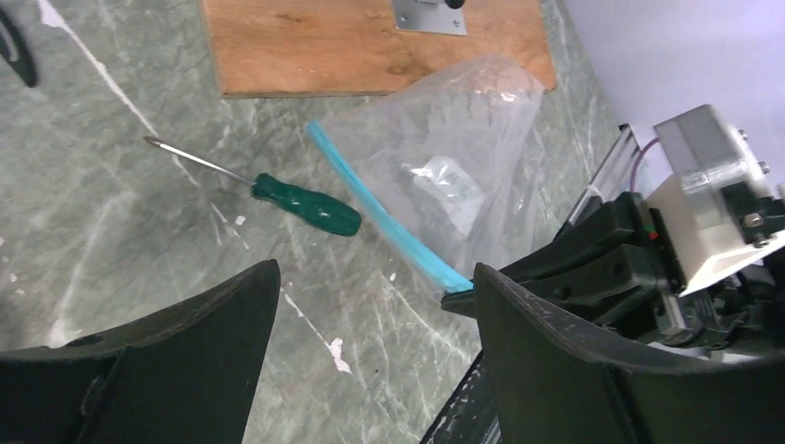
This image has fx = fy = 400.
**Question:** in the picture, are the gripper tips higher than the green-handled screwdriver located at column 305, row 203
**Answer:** no

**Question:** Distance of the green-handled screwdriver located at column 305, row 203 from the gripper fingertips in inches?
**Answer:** 6.4in

